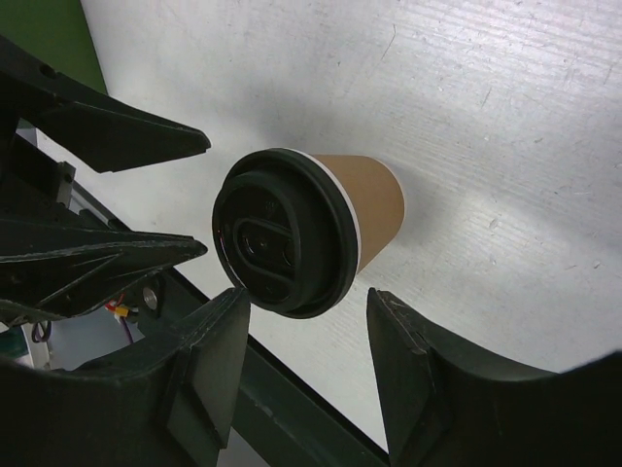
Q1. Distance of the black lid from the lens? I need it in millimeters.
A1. about 172 mm

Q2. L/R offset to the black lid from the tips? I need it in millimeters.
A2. 8 mm left

